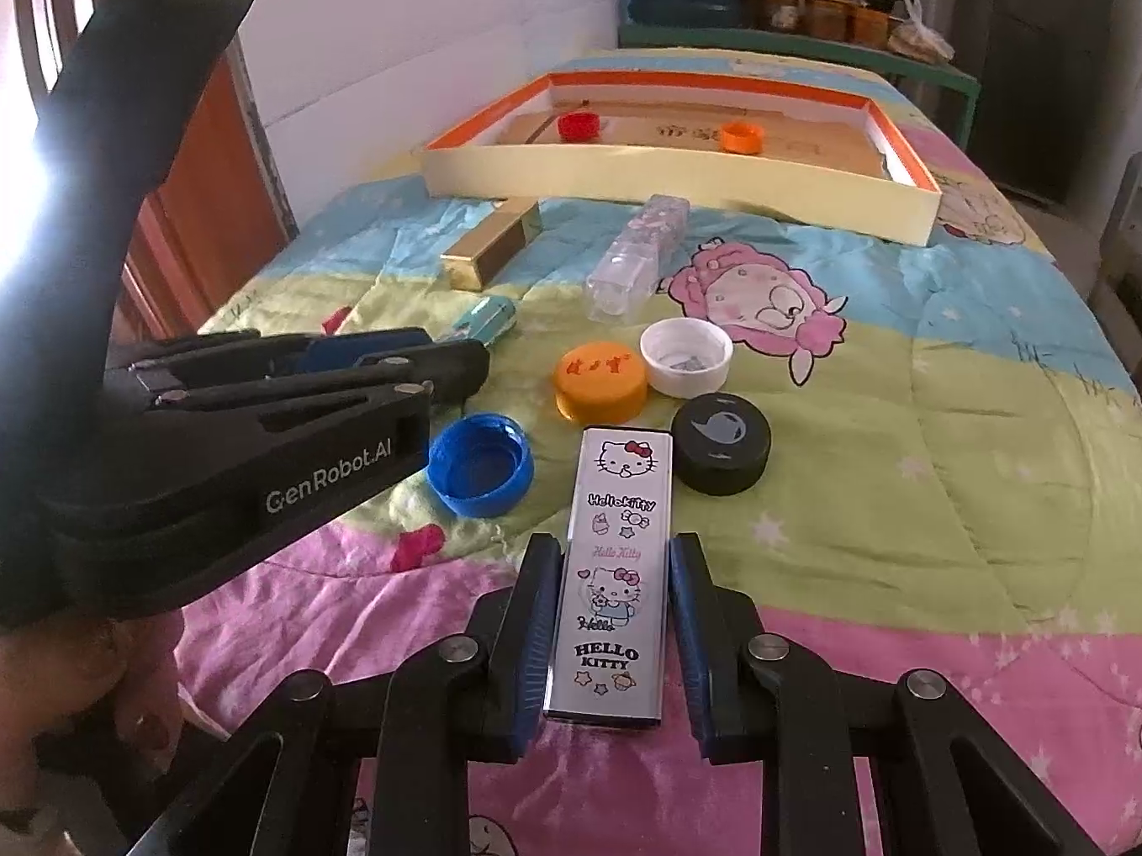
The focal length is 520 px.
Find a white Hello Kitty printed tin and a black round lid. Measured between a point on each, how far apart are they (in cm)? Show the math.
White Hello Kitty printed tin: at (606, 675), depth ≈ 10.0 cm
Black round lid: at (722, 435), depth ≈ 14.4 cm
Offset in the image plane ≈ 5.8 cm
Depth offset = 14.4 - 10.0 = 4.4 cm
Total distance = sqrt(offset in the image plane^2 + depth offset^2) = sqrt(5.8^2 + 4.4^2) = 7.3 cm
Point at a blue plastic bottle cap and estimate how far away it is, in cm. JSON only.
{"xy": [480, 467], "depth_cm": 14.9}
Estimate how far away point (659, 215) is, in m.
0.22
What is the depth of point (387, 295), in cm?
22.1
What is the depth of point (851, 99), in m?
0.36
